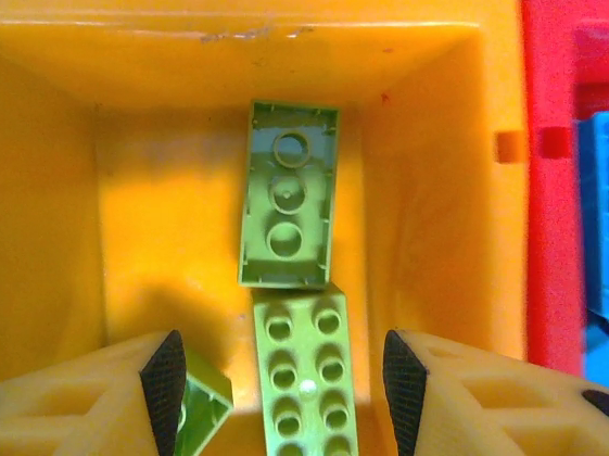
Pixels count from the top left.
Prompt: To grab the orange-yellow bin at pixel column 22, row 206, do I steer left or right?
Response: left

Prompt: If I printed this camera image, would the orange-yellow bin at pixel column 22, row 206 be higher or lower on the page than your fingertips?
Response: higher

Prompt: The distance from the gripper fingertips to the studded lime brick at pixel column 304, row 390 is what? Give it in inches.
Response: about 2.2 in

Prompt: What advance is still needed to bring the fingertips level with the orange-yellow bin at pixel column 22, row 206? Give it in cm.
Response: about 1.4 cm

